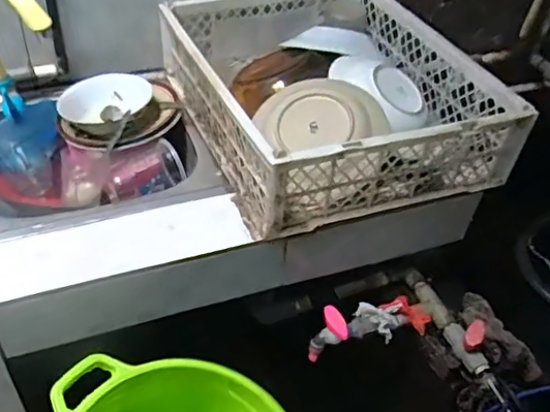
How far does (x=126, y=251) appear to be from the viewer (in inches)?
31.00

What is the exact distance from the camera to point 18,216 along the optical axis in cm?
83.3

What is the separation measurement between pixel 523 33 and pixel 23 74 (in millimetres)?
1132

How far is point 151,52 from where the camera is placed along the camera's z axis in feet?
3.694

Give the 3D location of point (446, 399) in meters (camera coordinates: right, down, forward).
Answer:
(0.262, 0.298, 0.891)

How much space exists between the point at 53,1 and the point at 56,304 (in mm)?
519

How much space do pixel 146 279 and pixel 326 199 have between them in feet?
0.894

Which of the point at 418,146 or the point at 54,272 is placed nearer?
the point at 54,272

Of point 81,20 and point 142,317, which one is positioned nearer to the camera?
point 142,317

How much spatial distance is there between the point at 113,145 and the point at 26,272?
10.85 inches

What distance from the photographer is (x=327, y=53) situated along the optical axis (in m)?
1.004

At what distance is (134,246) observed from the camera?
2.607 feet

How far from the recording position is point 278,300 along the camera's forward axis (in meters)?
0.983

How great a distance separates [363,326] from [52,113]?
61.3 cm

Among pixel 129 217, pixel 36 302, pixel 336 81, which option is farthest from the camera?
pixel 336 81

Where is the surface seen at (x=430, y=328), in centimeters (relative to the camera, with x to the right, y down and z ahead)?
(24.3, 19.5, 92.0)

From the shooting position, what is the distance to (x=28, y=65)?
102.4cm

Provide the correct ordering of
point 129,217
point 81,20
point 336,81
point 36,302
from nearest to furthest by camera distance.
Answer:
point 36,302 → point 129,217 → point 336,81 → point 81,20

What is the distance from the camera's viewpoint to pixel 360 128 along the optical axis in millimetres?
862

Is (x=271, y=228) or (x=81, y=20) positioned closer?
(x=271, y=228)

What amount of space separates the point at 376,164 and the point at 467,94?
0.248 meters

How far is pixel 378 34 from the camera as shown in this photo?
1160 mm

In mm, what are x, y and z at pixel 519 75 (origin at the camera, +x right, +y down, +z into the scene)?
(600, -314, 1539)
